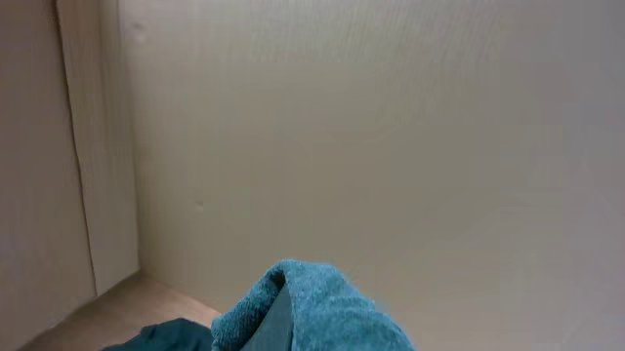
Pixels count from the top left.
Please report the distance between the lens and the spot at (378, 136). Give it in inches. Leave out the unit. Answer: 17.7
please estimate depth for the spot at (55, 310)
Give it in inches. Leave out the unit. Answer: 25.1
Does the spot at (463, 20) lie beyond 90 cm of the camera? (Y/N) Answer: N
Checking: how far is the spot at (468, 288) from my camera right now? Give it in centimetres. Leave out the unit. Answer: 47.4
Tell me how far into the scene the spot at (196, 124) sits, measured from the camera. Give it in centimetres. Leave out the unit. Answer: 57.8
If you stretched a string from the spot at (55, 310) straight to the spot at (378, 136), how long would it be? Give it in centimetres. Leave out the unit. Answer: 72.5
